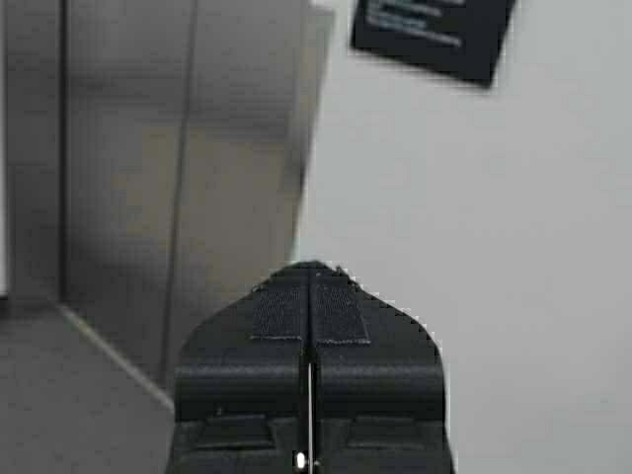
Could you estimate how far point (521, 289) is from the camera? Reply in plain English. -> Point (521, 289) appears at a camera distance of 705 mm.
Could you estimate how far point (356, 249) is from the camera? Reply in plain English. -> Point (356, 249) appears at a camera distance of 840 mm.
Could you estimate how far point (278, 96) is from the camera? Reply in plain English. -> Point (278, 96) appears at a camera distance of 1187 mm.
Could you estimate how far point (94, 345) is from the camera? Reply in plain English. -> Point (94, 345) appears at a camera distance of 1840 mm.
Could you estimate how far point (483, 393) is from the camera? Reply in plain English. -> Point (483, 393) appears at a camera distance of 770 mm.
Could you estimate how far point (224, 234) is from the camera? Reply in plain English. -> Point (224, 234) appears at a camera distance of 1390 mm.
